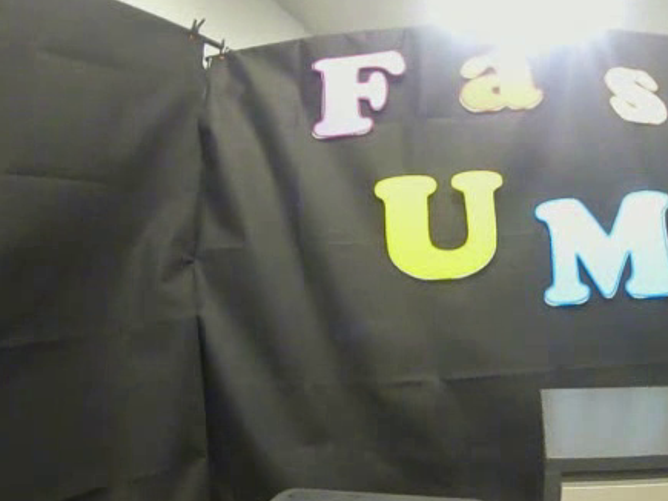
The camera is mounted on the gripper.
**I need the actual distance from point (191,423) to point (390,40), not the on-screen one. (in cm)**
74.0 centimeters

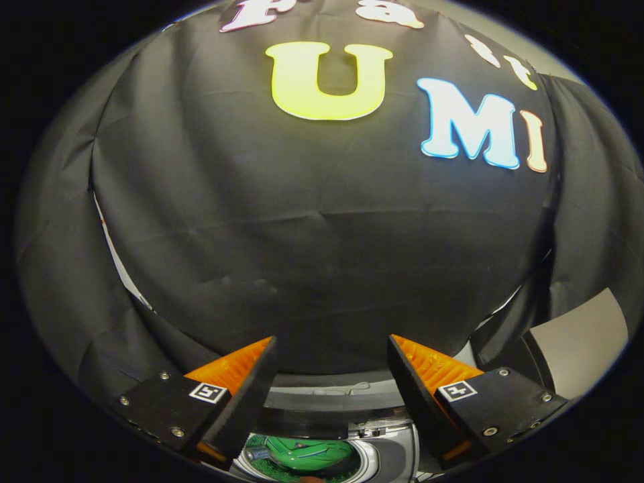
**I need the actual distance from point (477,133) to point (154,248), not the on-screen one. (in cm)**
102.8 centimeters

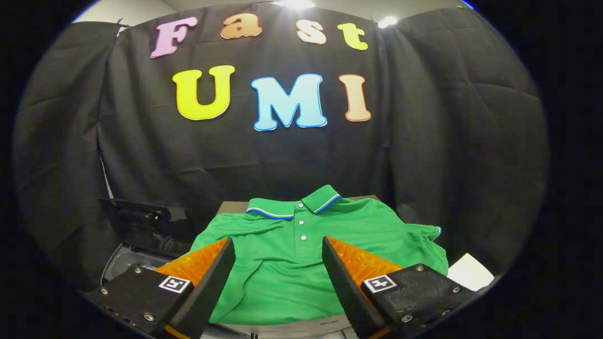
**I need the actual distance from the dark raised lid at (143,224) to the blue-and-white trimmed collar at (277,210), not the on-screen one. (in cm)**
41.4 centimeters

